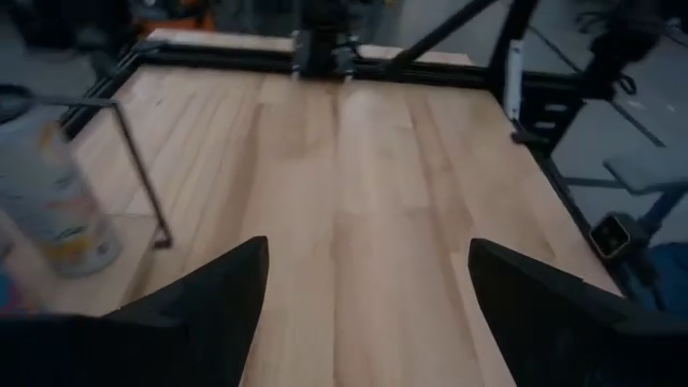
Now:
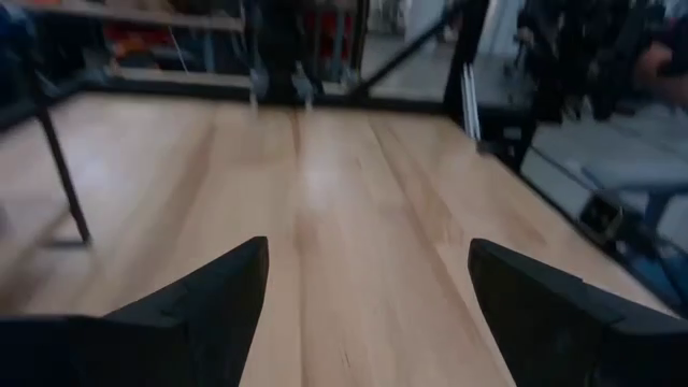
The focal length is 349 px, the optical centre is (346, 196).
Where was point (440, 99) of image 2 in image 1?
[483, 68]
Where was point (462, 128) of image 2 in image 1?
[501, 107]
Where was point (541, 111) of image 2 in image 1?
[590, 87]
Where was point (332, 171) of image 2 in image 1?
[367, 164]
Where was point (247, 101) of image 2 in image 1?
[290, 75]
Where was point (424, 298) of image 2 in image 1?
[432, 305]
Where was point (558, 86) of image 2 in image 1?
[616, 59]
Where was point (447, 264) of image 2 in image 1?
[458, 273]
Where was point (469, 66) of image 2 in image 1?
[516, 41]
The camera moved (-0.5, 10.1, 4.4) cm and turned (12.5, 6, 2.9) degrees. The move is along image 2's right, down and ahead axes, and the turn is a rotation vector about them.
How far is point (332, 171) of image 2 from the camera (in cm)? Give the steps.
Same point in image 1: (367, 164)
Lens distortion: small
Without the rotation = (367, 164) rotated by (-12.5, -6, -2.9) degrees = (331, 240)
Parallax in y = 240 - 171 = 69 px
Pixels from centre = 240 - 196 = 44 px
Depth = (focal length × move down - pixels from centre × move ahead) / parallax = (349 × 10.1 - 44 × 4.4) / 69 = (3524.9 - 193.6) / 69 = 3331.3 / 69 = 48.3 cm
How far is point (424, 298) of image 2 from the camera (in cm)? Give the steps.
Same point in image 1: (432, 305)
Lens distortion: small
Without the rotation = (432, 305) rotated by (-12.5, -6, -2.9) degrees = (408, 388)
Parallax in y = 388 - 298 = 90 px
Pixels from centre = 388 - 196 = 192 px
Depth = (focal length × move down - pixels from centre × move ahead) / parallax = (349 × 10.1 - 192 × 4.4) / 90 = (3524.9 - 844.8) / 90 = 2680.1 / 90 = 29.8 cm
